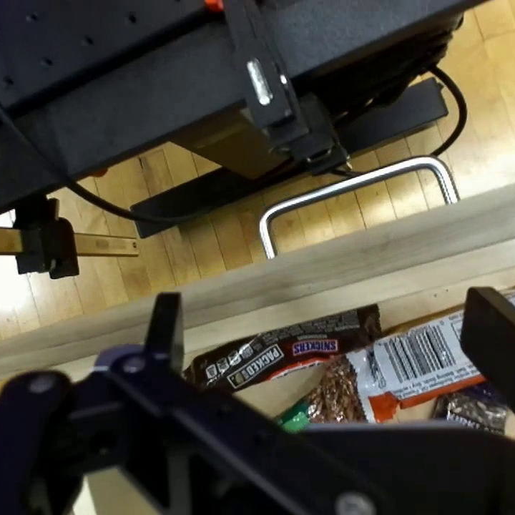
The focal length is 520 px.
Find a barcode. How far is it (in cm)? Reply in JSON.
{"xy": [418, 352], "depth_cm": 29.3}
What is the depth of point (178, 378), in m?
0.107
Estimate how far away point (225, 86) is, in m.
0.260
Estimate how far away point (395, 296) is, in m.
0.232
